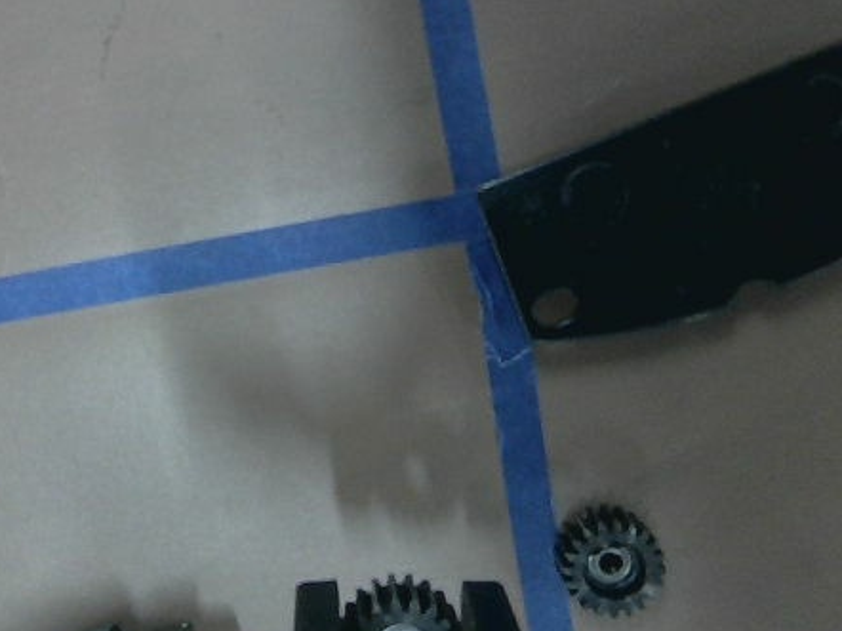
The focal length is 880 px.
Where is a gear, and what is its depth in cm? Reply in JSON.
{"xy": [606, 553], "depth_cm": 19.0}
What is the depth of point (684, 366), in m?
0.190
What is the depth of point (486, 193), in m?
0.176
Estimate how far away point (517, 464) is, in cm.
19.5
